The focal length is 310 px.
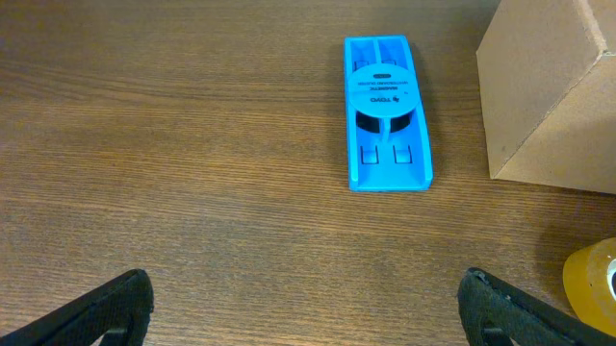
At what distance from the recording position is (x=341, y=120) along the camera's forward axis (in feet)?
0.815

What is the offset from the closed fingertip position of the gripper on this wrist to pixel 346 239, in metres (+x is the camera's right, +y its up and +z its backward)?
(0.024, -0.008, -0.103)

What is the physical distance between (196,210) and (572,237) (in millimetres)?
241

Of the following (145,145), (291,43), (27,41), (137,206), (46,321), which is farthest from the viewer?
(27,41)

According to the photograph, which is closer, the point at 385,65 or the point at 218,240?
the point at 218,240

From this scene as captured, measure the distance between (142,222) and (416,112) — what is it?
204 millimetres

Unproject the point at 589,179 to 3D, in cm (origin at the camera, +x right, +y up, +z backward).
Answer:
(17.8, -0.3, -19.6)

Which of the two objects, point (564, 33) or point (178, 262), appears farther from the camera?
point (178, 262)

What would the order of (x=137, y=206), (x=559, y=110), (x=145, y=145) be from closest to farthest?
(x=559, y=110)
(x=137, y=206)
(x=145, y=145)

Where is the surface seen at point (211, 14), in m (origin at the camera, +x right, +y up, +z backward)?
(-0.106, 0.172, -0.335)

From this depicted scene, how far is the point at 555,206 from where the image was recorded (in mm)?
200

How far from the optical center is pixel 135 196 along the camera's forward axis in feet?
0.739

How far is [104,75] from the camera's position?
0.296m

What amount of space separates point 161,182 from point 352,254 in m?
0.148

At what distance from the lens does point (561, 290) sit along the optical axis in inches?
6.89

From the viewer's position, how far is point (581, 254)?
17.1 cm

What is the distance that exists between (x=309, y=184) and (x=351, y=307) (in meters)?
0.085

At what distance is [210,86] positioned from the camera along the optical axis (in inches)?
10.98

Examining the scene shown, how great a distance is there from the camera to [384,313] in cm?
17.5

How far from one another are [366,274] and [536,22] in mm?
178

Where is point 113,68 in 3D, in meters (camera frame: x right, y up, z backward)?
(-0.190, 0.102, -0.300)

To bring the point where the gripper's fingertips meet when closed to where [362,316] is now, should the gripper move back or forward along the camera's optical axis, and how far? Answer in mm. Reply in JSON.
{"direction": "forward", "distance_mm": 80}

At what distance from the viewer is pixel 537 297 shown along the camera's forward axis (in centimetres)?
17.4

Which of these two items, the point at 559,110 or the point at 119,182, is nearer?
the point at 559,110

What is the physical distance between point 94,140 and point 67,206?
5.9 centimetres

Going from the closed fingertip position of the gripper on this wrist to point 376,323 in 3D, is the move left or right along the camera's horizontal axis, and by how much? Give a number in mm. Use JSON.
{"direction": "right", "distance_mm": 39}

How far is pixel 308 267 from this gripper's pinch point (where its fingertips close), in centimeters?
9.9
